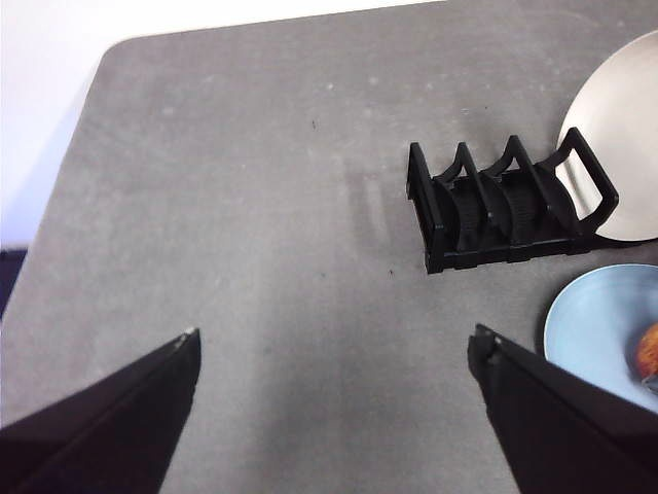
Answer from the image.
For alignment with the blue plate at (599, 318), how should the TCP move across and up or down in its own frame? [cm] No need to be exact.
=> Move 25 cm right and 14 cm down.
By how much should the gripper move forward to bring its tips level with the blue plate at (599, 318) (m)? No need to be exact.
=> Roughly 0.27 m.
